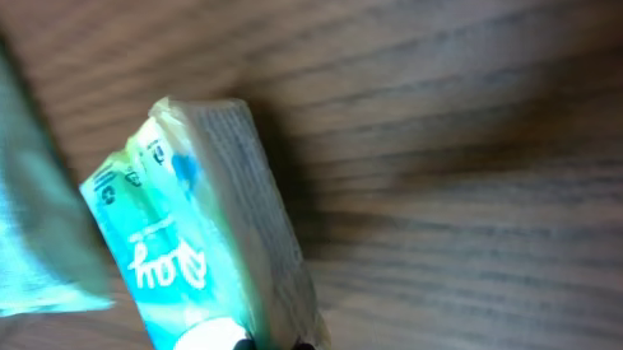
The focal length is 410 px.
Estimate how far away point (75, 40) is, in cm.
14.0
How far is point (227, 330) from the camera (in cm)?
9.4
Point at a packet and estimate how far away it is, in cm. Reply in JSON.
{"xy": [181, 195], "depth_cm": 9.0}
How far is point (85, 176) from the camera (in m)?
0.171
